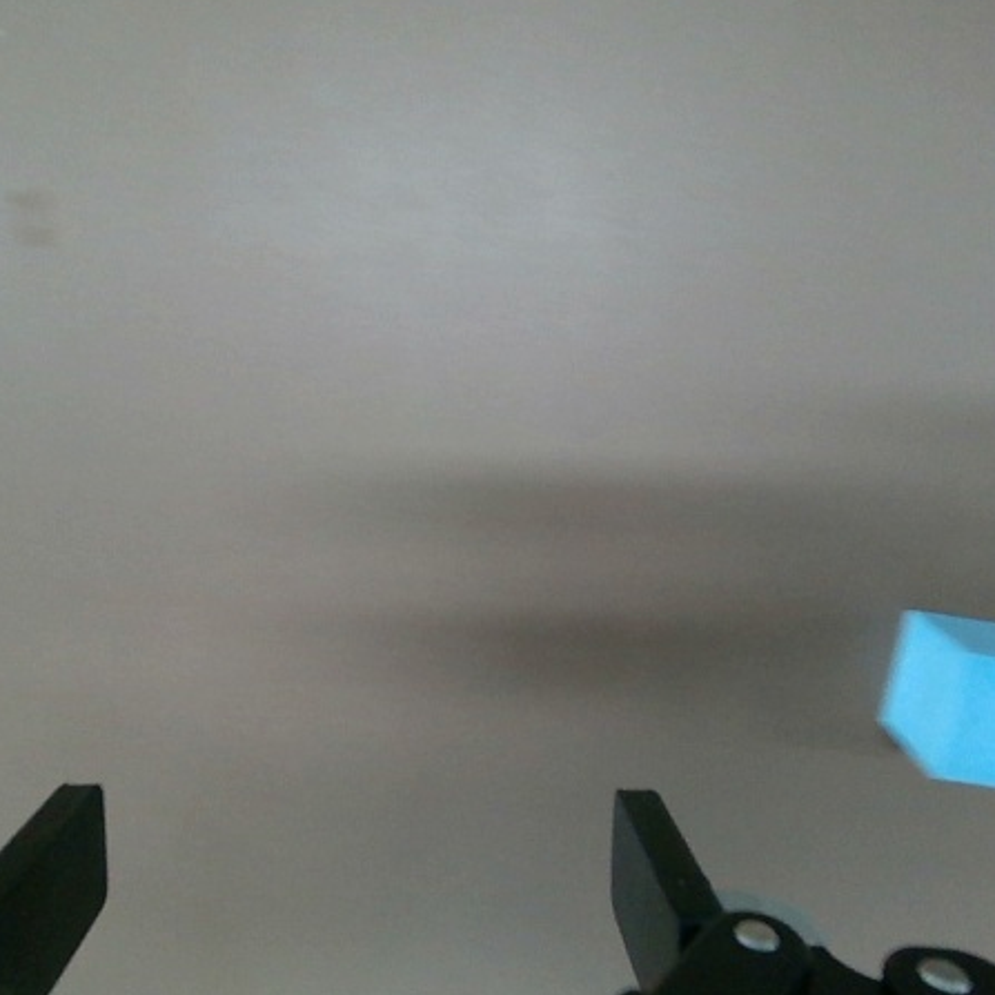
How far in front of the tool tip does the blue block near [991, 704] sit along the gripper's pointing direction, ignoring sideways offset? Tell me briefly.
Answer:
Close to 21.6 centimeters.
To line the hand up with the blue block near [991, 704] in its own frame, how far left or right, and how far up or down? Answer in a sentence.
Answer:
It's 26.8 centimeters right and 5.8 centimeters down.
